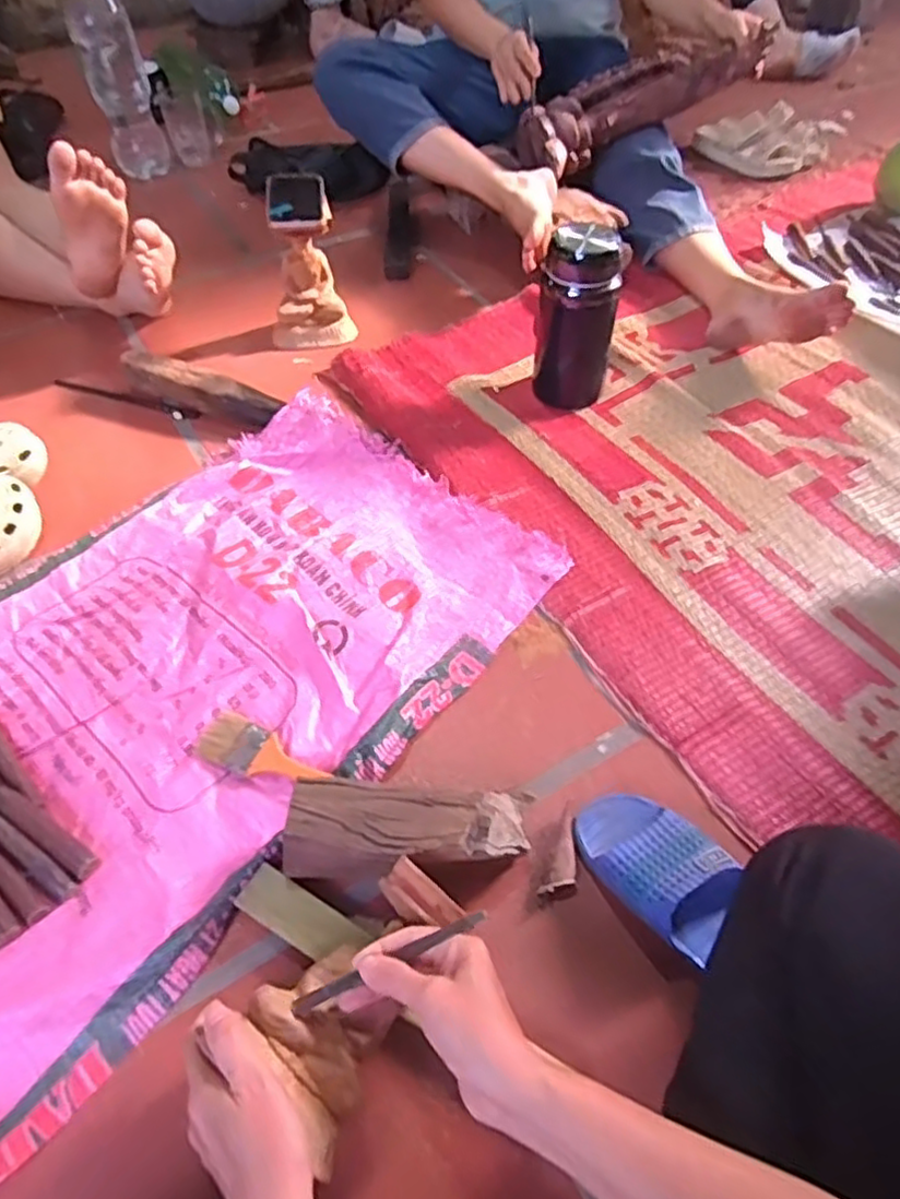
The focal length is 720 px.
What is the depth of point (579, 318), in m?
0.876
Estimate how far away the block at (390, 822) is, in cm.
59.9
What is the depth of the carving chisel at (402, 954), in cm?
48.9
